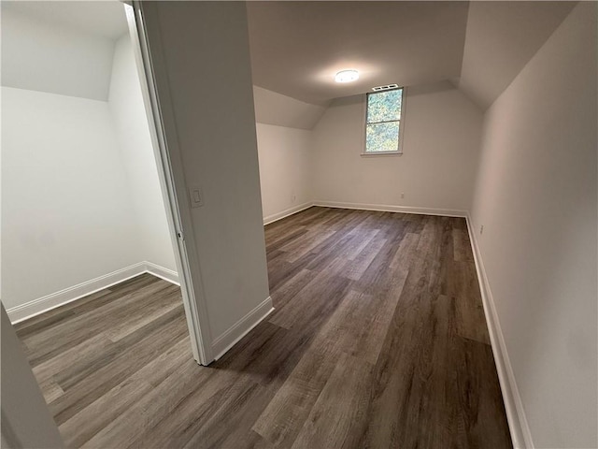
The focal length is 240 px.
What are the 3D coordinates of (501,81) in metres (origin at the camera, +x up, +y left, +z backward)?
(1.33, -1.89, -2.24)

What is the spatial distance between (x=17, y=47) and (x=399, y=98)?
5075 mm

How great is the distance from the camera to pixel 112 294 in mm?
2447

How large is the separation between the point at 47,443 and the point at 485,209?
366 centimetres

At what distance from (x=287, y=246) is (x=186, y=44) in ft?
8.78

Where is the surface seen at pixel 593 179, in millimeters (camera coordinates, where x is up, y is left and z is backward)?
(147, -958, -781)

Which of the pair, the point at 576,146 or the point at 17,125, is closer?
the point at 576,146

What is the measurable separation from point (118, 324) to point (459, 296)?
295cm

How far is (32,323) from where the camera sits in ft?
6.69

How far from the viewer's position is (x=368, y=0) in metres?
1.61

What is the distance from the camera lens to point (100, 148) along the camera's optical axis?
239cm

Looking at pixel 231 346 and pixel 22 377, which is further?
pixel 231 346

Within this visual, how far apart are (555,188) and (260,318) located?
1.93 m

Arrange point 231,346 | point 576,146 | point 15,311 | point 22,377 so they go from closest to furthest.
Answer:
point 22,377 → point 576,146 → point 231,346 → point 15,311

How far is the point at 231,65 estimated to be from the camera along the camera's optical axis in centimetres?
143

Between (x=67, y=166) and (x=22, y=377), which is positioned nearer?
(x=22, y=377)

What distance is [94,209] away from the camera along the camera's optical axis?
2.43m

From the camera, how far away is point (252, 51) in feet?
7.56

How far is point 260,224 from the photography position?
6.02ft

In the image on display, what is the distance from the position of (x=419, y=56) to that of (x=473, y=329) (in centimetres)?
275

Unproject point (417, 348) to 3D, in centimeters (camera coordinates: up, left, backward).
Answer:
(-83, -80, -162)

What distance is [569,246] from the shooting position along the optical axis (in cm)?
89

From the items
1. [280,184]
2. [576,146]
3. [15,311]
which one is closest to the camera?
[576,146]
